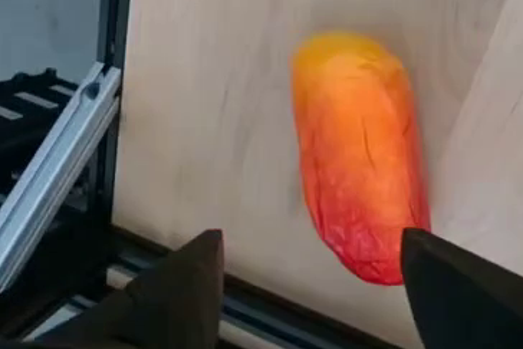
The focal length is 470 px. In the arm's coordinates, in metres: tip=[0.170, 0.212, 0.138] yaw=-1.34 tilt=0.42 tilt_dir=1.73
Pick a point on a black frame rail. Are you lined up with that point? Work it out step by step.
Black frame rail: pixel (109, 15)
Going straight down, the gripper lands at: (380, 152)
Error right in the image ≈ -0.165 m
Error up in the image ≈ 0.049 m
Image right, in the arm's axes = (cos(yaw), sin(yaw)) = (cos(-1.34), sin(-1.34)) = (0.229, -0.973)
Image up, in the arm's axes = (-sin(yaw), cos(yaw)) = (0.973, 0.229)
Move = error right × image right + error up × image up = -0.165 × (0.229, -0.973) + 0.049 × (0.973, 0.229) = (0.010, 0.172) m
Target = tip + move = (0.170, 0.212) + (0.010, 0.172) = (0.180, 0.384) m
Length of the move = √(0.010² + 0.172²) = 0.172 m
Lined up (within 0.02 m)? 0.172 ≥ 0.02, so no
